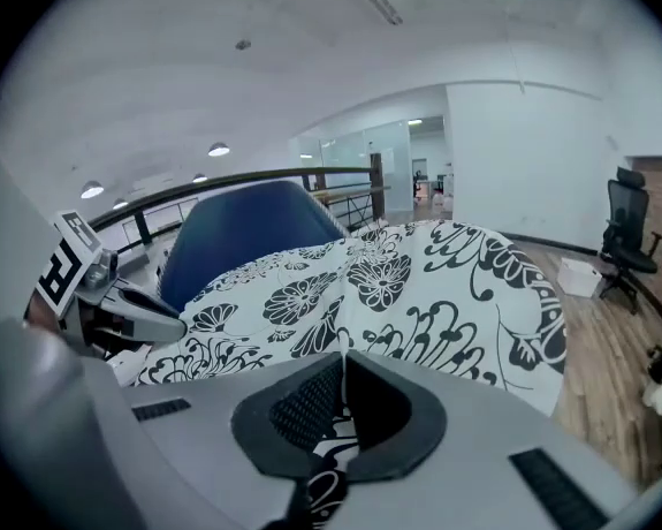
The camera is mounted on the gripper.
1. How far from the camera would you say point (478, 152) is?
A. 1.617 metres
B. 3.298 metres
A.
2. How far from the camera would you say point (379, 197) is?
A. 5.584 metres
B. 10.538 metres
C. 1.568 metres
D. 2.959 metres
D.
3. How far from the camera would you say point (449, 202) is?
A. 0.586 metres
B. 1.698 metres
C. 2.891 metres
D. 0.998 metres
C.
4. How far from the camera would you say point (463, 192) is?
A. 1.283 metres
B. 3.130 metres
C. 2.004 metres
C.
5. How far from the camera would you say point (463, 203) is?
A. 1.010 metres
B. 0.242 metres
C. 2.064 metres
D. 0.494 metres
C.
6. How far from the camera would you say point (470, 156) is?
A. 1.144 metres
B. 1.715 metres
B.
